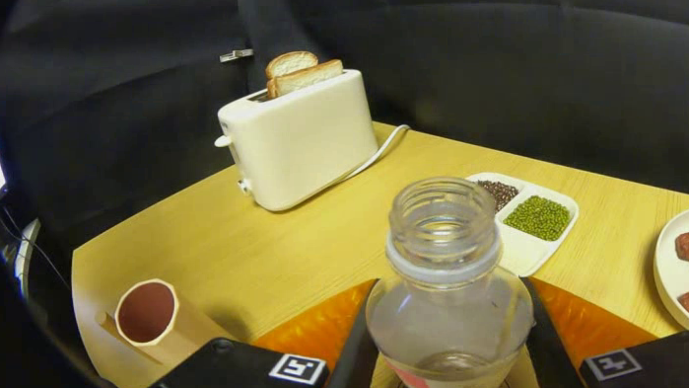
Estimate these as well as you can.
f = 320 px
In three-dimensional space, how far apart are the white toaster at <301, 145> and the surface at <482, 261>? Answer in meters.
About 0.389 m apart.
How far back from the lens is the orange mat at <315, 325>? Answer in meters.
Maybe 0.118 m.
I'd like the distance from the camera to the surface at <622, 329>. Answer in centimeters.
Roughly 7.1 cm.
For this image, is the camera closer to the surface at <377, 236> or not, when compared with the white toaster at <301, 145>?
yes
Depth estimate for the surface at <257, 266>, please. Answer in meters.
That's 0.378 m.
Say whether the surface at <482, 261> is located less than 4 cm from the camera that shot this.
no
